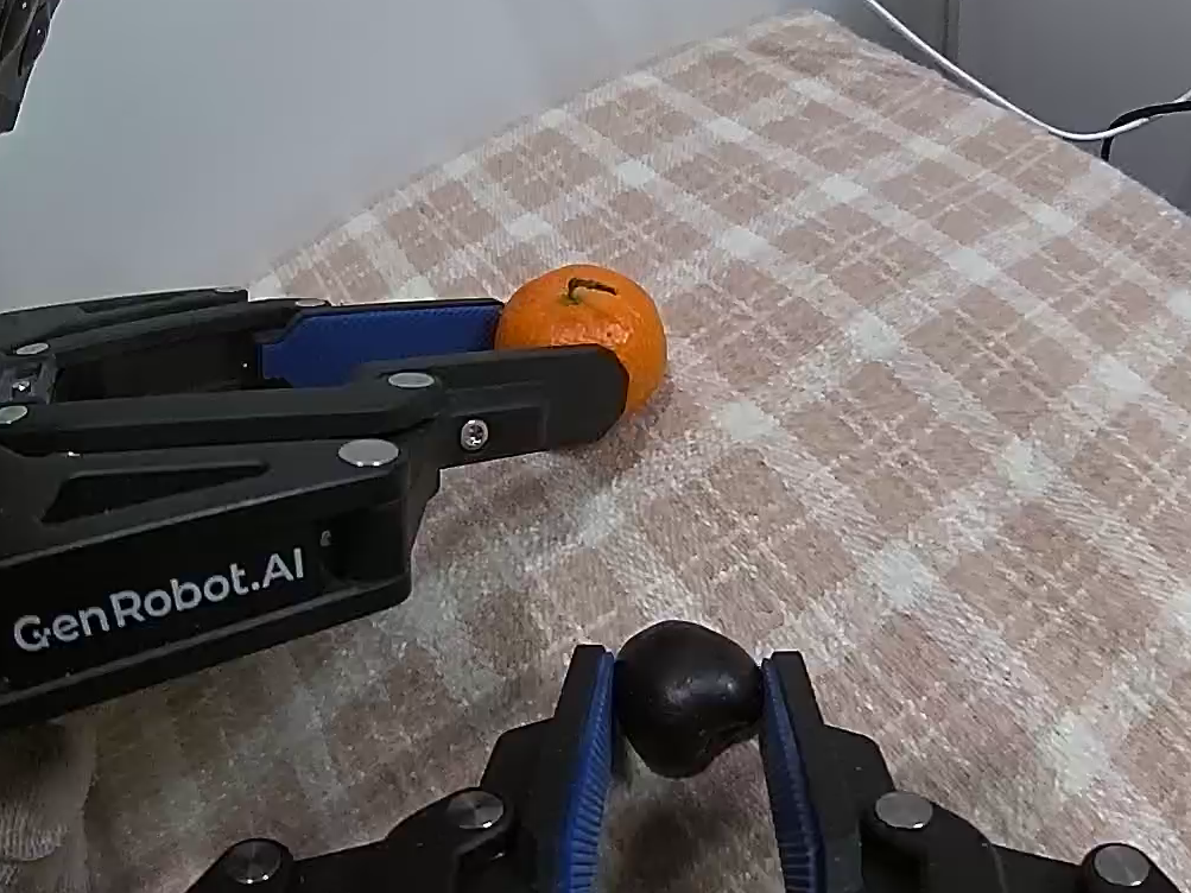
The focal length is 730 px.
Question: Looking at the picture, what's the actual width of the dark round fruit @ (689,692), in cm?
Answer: 2.4

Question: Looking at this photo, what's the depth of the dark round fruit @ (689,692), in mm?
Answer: 111

